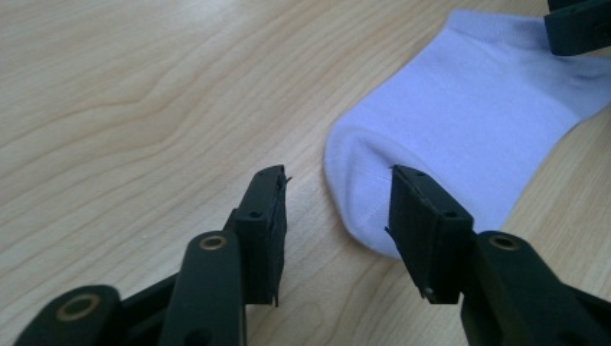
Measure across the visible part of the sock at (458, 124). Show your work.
Physical size: about 8.2 cm
Opposite edges: (402, 67), (522, 188)
Apparent size = sqrt((522 - 402)^2 + (188 - 67)^2) = 170 px
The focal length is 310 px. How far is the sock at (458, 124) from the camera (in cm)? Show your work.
Distance = focal length * physical size / apparent size = 310 * 8.2 / 170 = 15.0 cm
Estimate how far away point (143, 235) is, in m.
0.12
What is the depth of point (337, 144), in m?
0.14
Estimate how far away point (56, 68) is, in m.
0.14
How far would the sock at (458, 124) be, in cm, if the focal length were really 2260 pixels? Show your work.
Distance = focal length * physical size / apparent size = 2260 * 8.2 / 170 = 109.0 cm
